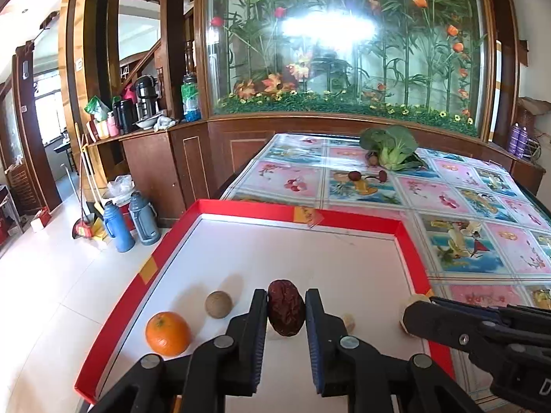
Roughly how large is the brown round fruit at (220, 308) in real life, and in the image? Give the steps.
True size ≈ 2.3 cm
Edges: (213, 292), (224, 318)
Size in the image = sqrt((224 - 213)^2 + (318 - 292)^2) = 28 px
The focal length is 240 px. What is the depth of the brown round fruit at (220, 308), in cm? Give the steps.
Distance from the camera = focal length * true size / size in the image = 240 * 2.3 / 28 = 19.7 cm
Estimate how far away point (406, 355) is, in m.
0.160
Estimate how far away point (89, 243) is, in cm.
153.0
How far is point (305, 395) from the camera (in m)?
0.139
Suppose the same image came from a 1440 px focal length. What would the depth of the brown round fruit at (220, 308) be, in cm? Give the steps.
Distance from the camera = focal length * true size / size in the image = 1440 * 2.3 / 28 = 118.3 cm
